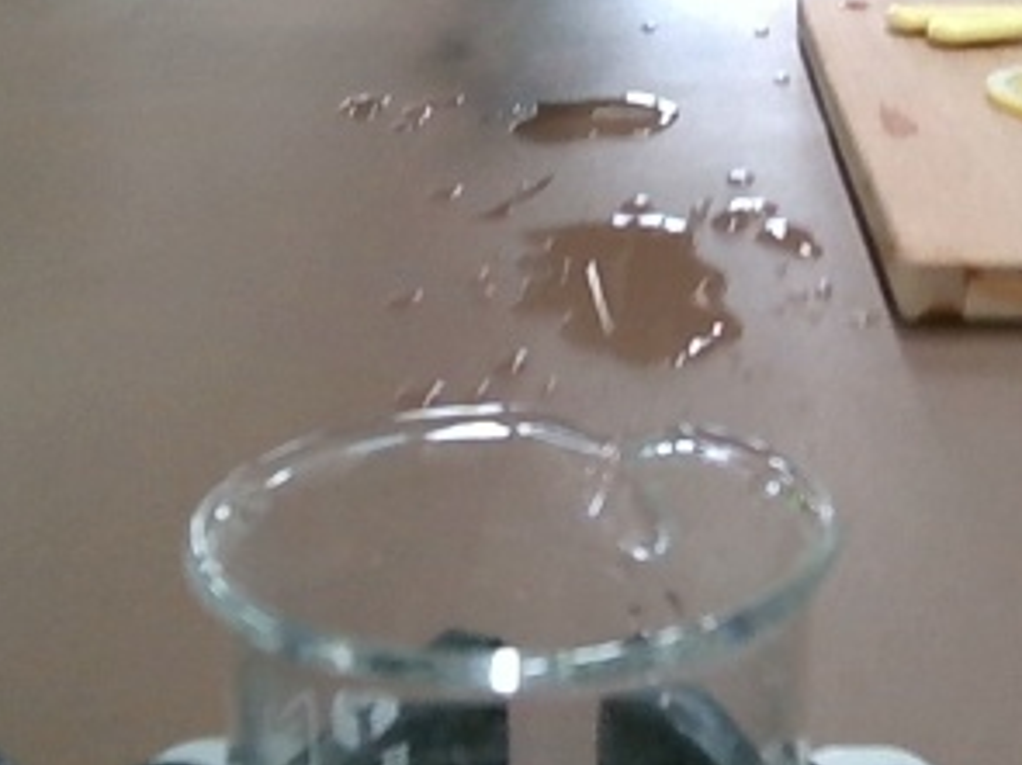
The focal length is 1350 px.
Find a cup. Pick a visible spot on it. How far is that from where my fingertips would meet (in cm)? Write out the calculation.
Where the fingertips would meet: pixel (564, 684), depth ≈ 16.4 cm
Cup: pixel (517, 745), depth ≈ 9.6 cm
Ahead = object depth − fingertip depth = 9.6 − 16.4 = -6.8 cm
Right of the fingertips ≈ 0.1 cm
Down from the fingertips ≈ -2.0 cm
Straight-line distance = √(ahead² + right² + down²) = √((-6.8)² + 0.1² + (-2.0)²) = 7.1 cm
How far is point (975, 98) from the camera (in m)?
0.478
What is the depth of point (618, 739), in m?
0.097
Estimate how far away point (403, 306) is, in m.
0.362
